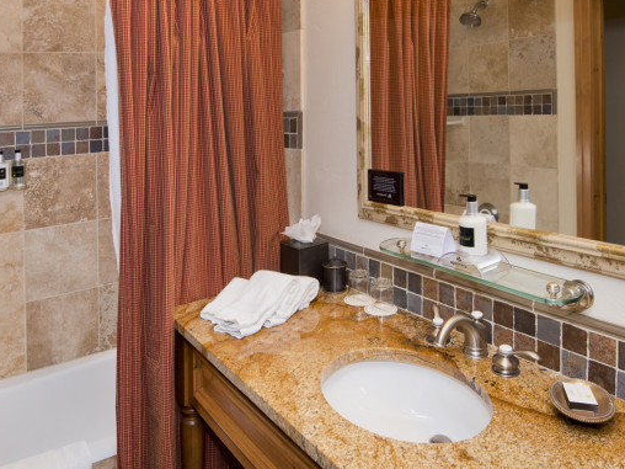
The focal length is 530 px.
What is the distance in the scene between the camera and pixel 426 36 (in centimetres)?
151

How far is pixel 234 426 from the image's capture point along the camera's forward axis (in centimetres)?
136

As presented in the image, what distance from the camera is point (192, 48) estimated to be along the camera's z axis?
1661mm

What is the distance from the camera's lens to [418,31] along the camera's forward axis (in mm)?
1531

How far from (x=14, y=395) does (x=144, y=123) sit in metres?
1.33

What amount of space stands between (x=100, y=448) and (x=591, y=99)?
1.70 m

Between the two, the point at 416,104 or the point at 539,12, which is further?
the point at 416,104

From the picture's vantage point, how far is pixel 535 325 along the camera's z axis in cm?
127

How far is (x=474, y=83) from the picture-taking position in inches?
54.8

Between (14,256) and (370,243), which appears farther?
(14,256)

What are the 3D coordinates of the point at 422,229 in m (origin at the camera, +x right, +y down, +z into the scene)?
(0.29, -0.01, 1.42)

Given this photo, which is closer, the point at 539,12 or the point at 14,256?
the point at 539,12

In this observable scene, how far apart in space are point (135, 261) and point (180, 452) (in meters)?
0.67

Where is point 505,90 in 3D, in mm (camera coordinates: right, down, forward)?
(462, -347, 1319)

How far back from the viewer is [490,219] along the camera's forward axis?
1374 millimetres

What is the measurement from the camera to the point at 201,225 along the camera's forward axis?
1.76 m

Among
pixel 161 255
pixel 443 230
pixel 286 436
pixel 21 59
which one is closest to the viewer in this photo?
pixel 286 436

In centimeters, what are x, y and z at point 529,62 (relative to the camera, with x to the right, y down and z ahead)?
(50, -39, 126)

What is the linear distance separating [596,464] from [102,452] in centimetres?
143

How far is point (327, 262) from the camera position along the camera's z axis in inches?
71.8

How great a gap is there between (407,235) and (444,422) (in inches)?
22.3

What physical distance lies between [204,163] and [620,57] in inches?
46.4

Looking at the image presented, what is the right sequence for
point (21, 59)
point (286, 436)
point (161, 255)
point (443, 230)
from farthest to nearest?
point (21, 59), point (161, 255), point (443, 230), point (286, 436)
